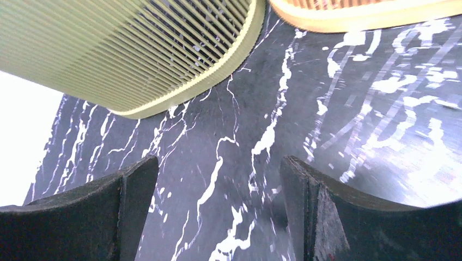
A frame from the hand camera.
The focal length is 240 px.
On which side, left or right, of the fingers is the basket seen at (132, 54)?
left

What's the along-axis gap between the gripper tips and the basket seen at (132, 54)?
9.5 centimetres

